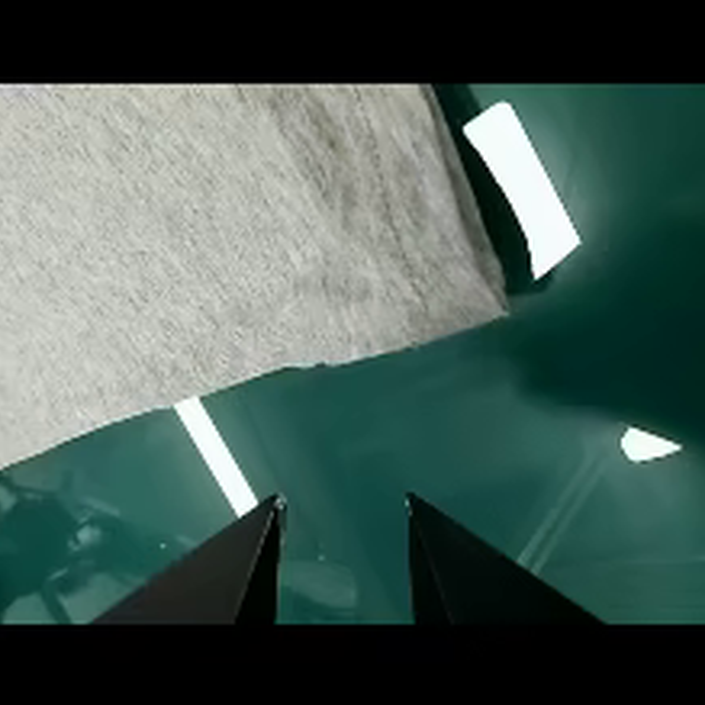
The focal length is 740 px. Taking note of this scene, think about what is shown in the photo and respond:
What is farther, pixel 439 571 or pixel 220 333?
pixel 220 333

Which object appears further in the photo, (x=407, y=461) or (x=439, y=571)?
(x=407, y=461)

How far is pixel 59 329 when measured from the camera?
265 mm

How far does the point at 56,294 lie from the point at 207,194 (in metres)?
0.086

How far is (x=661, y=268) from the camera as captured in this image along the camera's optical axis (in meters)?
0.155

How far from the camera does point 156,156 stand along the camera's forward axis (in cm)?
21.2

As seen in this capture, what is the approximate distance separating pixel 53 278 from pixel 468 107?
0.162 metres

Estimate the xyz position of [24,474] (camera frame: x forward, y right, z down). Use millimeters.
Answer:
(323, -149, 55)

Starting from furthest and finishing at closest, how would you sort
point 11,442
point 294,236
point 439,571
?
point 11,442 → point 294,236 → point 439,571

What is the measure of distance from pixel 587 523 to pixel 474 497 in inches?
1.15

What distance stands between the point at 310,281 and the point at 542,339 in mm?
61

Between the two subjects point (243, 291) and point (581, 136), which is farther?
point (243, 291)

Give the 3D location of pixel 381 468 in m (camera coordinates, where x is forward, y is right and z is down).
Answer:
(0.213, 0.008, 0.034)

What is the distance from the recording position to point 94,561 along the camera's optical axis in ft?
1.052

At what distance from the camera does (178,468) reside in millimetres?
263

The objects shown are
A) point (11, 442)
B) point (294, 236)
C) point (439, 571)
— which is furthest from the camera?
point (11, 442)

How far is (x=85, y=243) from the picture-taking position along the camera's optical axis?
0.790 ft

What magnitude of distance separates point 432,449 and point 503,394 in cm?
2.8

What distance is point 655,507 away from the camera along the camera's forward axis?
0.175m

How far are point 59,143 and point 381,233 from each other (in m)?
0.118

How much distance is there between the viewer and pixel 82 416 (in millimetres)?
278

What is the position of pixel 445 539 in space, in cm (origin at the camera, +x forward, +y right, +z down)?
(13.6, 1.7, 3.4)

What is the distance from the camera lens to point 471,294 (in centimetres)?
17.3
